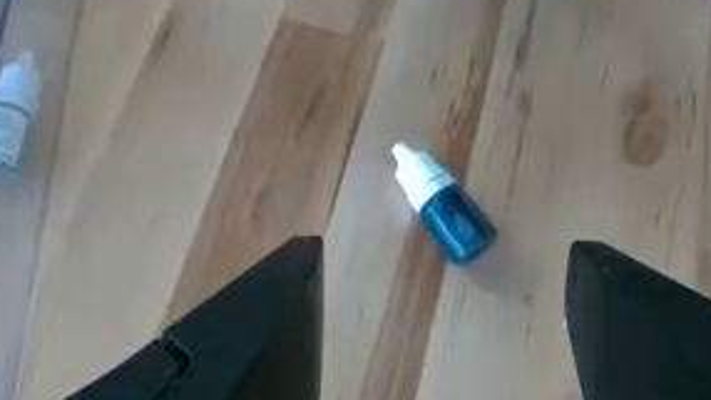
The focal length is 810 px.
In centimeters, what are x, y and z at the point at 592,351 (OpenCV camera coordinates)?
(2.9, 1.8, 9.7)

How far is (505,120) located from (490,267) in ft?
0.202

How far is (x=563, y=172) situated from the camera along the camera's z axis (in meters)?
0.309

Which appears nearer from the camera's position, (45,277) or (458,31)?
(45,277)

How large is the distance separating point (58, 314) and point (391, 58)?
0.512 feet

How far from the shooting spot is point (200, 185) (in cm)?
29.7

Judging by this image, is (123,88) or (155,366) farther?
(123,88)

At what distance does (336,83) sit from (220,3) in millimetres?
61

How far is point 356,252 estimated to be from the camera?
0.954 ft

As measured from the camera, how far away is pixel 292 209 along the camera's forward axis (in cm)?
29.6

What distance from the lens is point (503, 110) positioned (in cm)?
31.7

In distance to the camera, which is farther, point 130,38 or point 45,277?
point 130,38

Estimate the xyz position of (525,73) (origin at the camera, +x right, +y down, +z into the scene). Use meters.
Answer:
(0.070, -0.052, 0.325)

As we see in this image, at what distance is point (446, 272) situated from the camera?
0.290 meters

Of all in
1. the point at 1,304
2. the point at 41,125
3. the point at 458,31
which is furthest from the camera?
the point at 458,31

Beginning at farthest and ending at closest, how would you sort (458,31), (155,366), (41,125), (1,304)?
(458,31) > (41,125) > (1,304) > (155,366)

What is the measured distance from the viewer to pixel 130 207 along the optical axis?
11.51 inches

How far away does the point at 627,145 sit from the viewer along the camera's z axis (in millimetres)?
315

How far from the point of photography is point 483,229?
28.3cm

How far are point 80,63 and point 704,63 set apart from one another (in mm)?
255

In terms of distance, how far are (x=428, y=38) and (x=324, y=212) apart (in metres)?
0.089

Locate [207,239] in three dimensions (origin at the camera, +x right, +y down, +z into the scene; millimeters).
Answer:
(-52, 14, 289)

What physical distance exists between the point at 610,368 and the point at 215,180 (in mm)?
223
